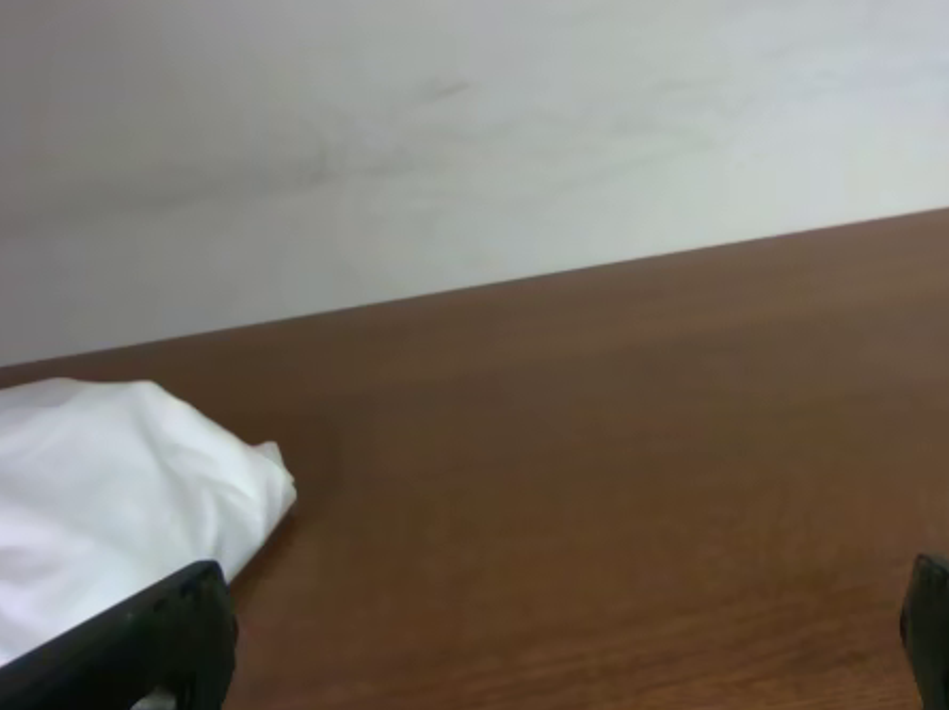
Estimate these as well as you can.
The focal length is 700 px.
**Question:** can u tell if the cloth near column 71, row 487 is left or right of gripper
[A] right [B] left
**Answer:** [B]

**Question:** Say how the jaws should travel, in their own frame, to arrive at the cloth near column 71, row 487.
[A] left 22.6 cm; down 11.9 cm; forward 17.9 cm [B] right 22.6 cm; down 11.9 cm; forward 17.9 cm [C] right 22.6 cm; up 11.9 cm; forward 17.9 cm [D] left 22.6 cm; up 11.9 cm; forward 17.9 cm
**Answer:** [A]

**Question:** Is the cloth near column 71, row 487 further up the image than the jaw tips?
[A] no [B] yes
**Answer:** [B]

